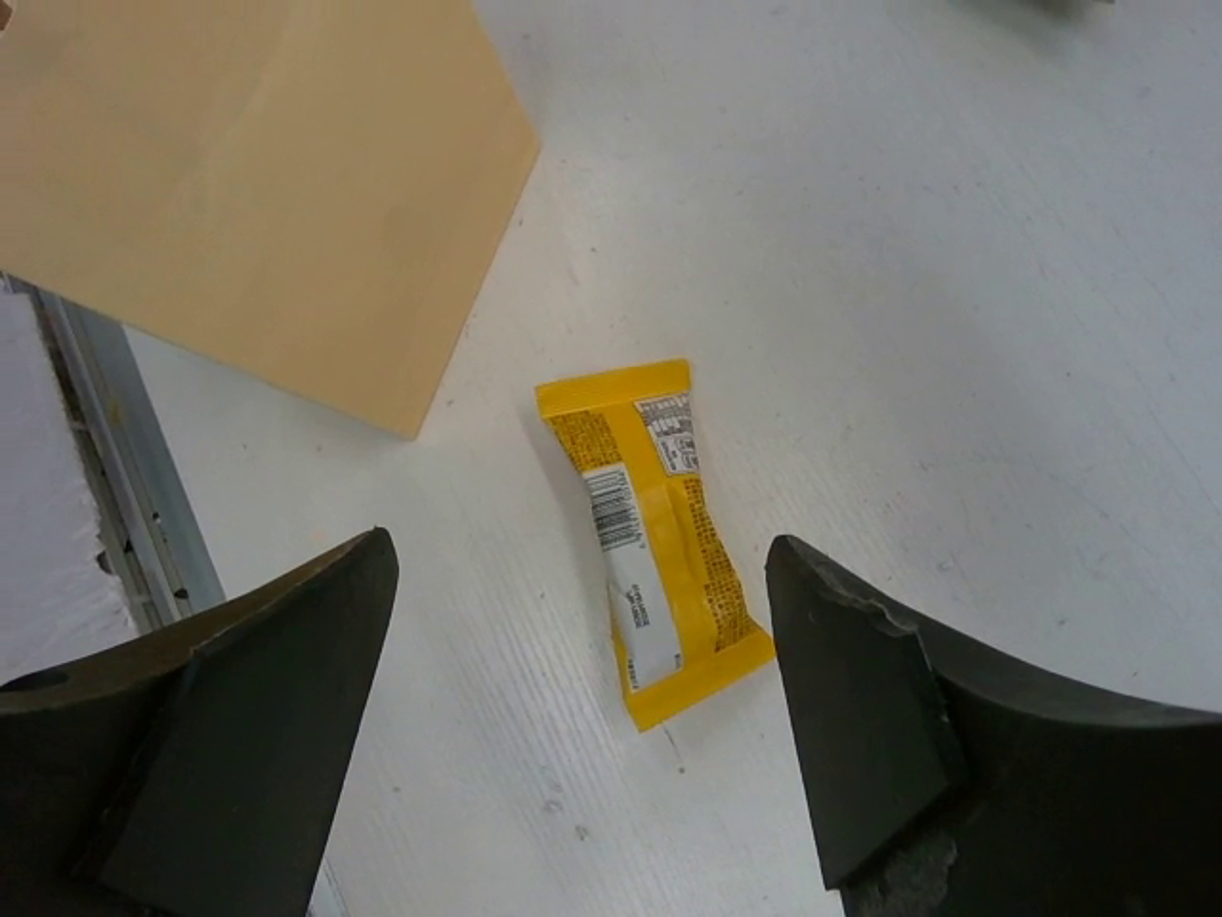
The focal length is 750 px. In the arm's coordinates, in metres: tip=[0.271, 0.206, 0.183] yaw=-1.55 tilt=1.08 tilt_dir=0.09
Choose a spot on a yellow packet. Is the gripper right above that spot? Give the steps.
Yellow packet: pixel (690, 639)
Spot straight below the gripper: (644, 581)
Error right in the picture ≈ 0.017 m
Error up in the picture ≈ -0.021 m
Picture right, in the arm's axes = (cos(yaw), sin(yaw)) = (cos(-1.55), sin(-1.55)) = (0.021, -1.000)
Picture up, in the arm's axes = (-sin(yaw), cos(yaw)) = (1.000, 0.021)
Move = error right × picture right + error up × picture up = 0.017 × (0.021, -1.000) + (-0.021) × (1.000, 0.021) = (-0.021, -0.017) m
Goal = tip + move = (0.271, 0.206) + (-0.021, -0.017) = (0.250, 0.189) m
Length of the move = √((-0.021)² + (-0.017)²) = 0.027 m
Lined up (within 0.02 m)? 0.027 ≥ 0.02, so no
